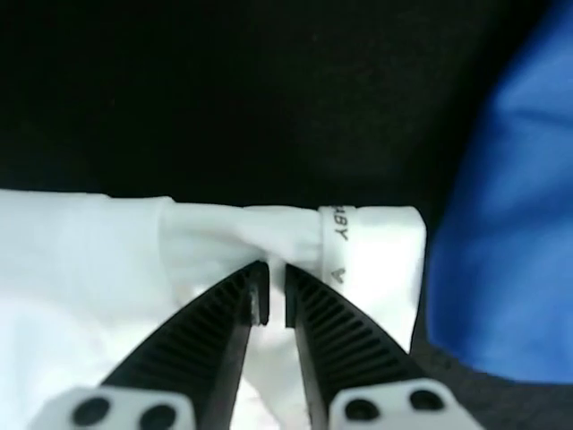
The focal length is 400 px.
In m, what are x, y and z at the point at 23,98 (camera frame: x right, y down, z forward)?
(-0.075, -0.032, 0.110)

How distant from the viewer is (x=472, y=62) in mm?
112

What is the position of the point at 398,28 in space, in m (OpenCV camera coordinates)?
(0.027, -0.051, 0.110)

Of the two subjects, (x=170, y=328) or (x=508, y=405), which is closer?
(x=170, y=328)

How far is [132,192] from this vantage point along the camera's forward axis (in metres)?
0.117

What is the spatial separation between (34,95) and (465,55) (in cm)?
11.8

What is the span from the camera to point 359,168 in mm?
118

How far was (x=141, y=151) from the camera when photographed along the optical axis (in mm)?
115

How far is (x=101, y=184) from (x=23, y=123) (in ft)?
0.085

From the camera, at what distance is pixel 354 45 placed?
0.363ft

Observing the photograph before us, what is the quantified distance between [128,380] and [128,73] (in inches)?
3.08

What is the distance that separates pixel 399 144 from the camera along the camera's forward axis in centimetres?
11.7

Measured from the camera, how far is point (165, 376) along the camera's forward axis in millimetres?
84

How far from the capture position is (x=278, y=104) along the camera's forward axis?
0.113 meters

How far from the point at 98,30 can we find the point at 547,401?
0.183 m

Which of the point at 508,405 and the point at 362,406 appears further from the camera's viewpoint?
the point at 508,405

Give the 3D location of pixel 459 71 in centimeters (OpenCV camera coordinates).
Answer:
(4.5, -4.0, 11.3)

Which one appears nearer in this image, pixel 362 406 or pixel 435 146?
pixel 362 406

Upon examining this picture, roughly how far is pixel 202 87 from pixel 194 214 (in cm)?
3.5

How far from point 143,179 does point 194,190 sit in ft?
0.048

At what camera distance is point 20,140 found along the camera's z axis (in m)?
0.113
